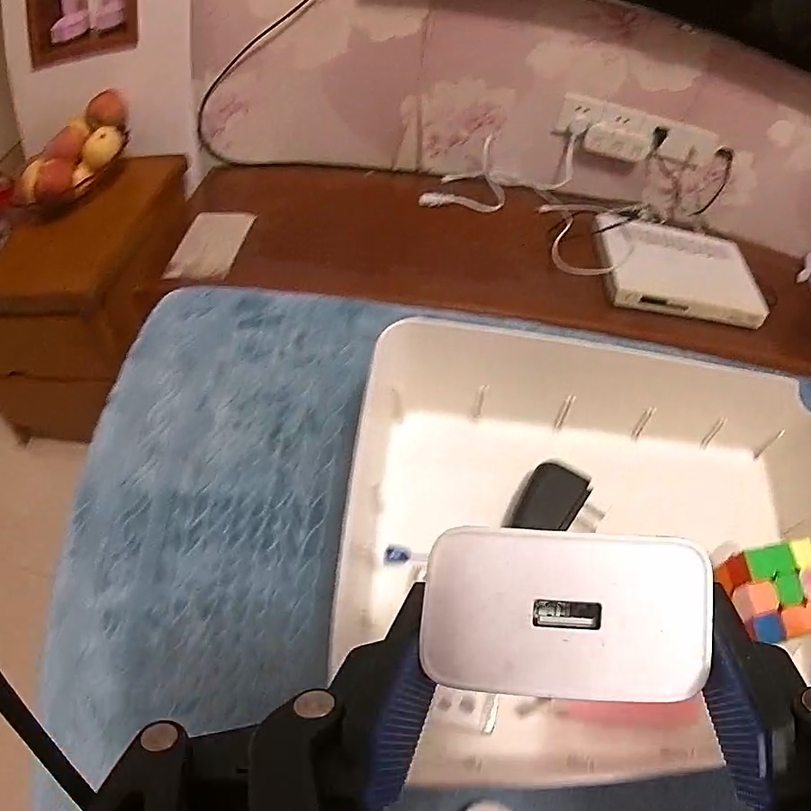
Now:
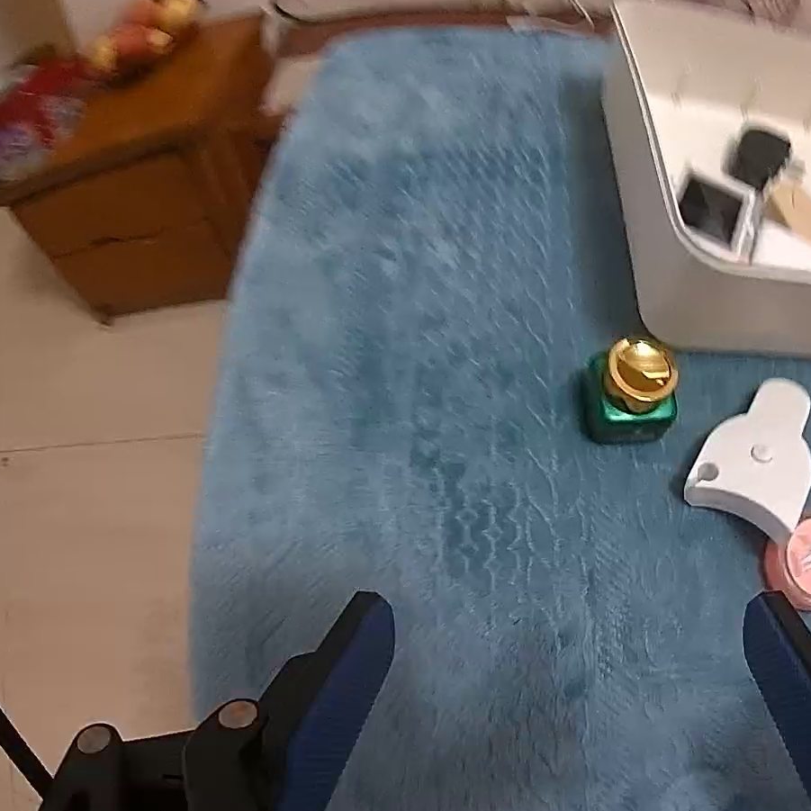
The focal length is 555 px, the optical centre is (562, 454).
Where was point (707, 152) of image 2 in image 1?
[491, 495]
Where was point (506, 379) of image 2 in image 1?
hidden
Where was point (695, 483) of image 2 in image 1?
out of view
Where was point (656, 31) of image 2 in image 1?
[443, 351]
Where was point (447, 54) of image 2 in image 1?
[254, 339]
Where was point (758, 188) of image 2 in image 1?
hidden
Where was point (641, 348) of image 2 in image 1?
hidden
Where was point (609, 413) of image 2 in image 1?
out of view
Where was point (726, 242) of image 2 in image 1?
hidden
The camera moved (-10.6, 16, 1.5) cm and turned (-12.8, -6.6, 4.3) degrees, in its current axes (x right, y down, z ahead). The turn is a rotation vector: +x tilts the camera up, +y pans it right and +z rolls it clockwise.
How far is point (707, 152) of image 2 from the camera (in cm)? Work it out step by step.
Match in image 1: (491, 495)
Lens distortion: too large to triangulate
Depth ≈ 33.3 cm
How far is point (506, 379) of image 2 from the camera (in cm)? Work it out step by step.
Match in image 1: hidden, so can't triangulate
Depth ≈ 25.5 cm
